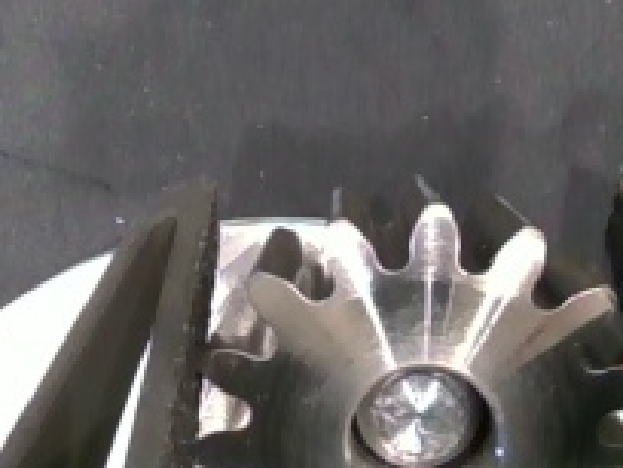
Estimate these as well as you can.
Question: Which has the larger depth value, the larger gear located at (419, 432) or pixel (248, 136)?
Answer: Pixel (248, 136).

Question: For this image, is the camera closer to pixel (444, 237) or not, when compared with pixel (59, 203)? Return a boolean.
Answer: True

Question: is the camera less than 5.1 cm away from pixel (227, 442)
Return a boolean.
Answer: False

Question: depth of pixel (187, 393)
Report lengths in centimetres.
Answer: Approximately 9.5 cm.

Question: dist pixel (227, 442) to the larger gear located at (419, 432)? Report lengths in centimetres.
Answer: Approximately 2.1 cm.

